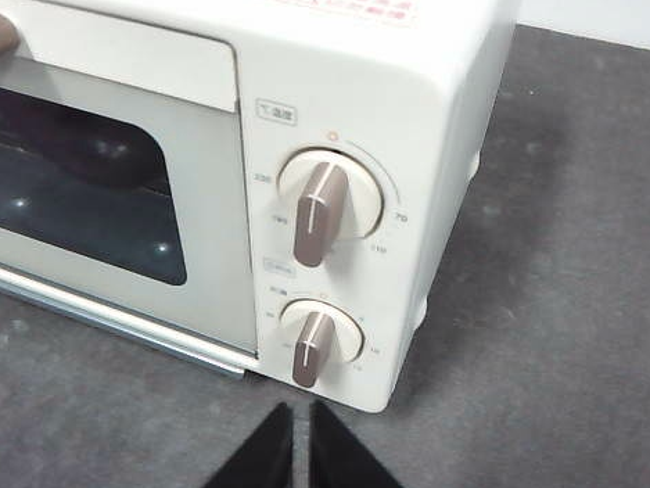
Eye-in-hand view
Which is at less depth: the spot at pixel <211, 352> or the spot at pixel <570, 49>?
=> The spot at pixel <211, 352>.
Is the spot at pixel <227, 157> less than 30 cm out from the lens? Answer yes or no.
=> Yes.
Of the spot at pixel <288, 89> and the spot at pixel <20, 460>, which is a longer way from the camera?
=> The spot at pixel <20, 460>.
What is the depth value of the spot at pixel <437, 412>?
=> 32.1 cm.
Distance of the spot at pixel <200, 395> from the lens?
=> 32.1 cm.
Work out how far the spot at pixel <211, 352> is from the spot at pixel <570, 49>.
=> 46.3 cm.
